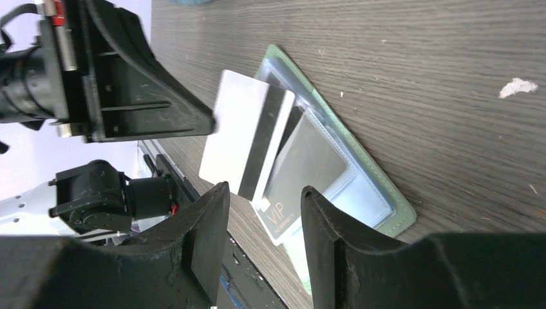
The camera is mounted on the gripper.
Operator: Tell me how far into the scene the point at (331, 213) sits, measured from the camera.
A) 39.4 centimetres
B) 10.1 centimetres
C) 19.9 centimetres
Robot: B
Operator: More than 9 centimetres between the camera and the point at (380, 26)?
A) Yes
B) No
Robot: A
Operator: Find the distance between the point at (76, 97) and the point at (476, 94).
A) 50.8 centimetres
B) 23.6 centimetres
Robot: B
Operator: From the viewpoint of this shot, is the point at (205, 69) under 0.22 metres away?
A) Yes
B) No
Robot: B
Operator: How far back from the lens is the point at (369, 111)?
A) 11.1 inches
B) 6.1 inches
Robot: B
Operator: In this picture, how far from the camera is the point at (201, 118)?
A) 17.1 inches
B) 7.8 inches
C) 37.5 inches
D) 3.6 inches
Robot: B
